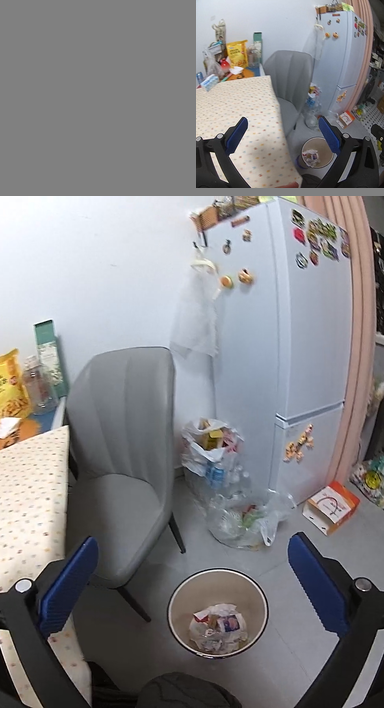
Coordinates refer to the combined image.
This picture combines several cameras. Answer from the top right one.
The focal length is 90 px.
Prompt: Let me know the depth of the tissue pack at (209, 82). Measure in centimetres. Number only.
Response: 42.0

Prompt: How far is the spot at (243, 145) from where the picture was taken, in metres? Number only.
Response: 0.217

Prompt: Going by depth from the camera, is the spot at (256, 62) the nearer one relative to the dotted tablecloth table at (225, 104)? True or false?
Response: false

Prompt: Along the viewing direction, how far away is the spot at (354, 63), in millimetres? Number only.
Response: 763

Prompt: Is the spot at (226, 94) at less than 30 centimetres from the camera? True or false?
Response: false

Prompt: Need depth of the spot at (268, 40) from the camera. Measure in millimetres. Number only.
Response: 863

